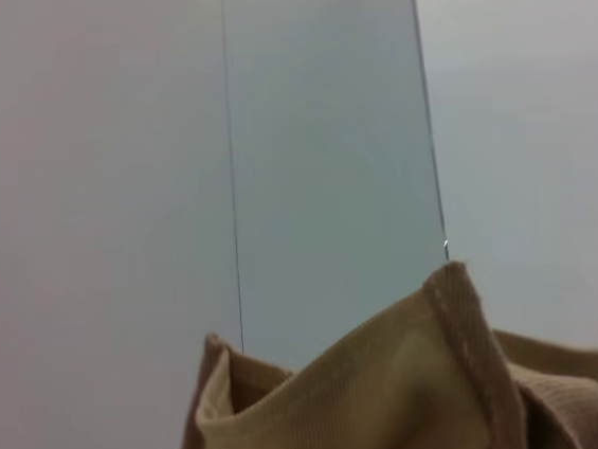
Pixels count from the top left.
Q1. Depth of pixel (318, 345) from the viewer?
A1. 29.7 inches

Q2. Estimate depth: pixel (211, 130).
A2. 26.8 inches

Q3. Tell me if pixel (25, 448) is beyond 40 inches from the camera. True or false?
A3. false

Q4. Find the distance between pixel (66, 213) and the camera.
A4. 20.5 inches

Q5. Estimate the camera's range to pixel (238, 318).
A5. 25.5 inches

